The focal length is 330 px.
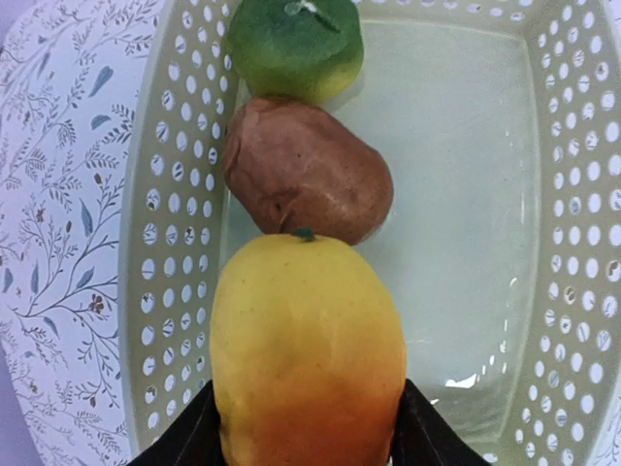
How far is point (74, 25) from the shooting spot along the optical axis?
237 millimetres

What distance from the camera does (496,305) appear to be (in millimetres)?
167

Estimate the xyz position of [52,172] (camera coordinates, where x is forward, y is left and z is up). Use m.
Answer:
(0.230, 0.225, 0.050)

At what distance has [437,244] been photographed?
174 millimetres

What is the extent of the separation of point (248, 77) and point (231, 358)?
0.442ft

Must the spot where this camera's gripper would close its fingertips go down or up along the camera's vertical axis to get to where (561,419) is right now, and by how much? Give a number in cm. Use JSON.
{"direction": "down", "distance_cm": 4.2}

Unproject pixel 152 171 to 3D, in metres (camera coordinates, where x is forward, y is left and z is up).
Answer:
(0.128, 0.065, 0.024)

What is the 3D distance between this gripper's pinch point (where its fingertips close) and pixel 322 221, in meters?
0.07

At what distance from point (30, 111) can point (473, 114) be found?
0.39m

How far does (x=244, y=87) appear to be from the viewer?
0.20m

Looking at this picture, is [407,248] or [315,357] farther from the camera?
[407,248]

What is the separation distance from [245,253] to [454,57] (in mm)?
181

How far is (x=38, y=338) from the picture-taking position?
0.23 m

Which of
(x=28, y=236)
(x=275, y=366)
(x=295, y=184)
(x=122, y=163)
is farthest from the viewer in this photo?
(x=28, y=236)

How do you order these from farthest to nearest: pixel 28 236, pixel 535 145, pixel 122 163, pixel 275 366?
pixel 28 236 > pixel 122 163 > pixel 535 145 > pixel 275 366

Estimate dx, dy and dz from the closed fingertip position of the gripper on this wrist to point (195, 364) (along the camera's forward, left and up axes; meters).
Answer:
(0.075, 0.063, -0.024)

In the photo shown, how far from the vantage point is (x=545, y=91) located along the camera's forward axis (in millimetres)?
150

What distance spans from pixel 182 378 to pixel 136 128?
0.410 feet

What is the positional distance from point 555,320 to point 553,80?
0.438ft

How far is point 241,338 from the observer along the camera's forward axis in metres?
0.07

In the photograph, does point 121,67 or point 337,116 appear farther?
point 121,67

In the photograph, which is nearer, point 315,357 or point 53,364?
point 315,357

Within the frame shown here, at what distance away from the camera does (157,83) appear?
0.12 meters

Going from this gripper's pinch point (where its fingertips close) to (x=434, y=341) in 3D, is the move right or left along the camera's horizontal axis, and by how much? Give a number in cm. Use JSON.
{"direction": "right", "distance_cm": 7.2}

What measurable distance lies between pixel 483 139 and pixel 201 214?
165 mm

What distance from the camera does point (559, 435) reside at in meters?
0.11

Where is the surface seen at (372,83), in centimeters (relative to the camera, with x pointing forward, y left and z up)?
(18.2, -3.8, 8.6)
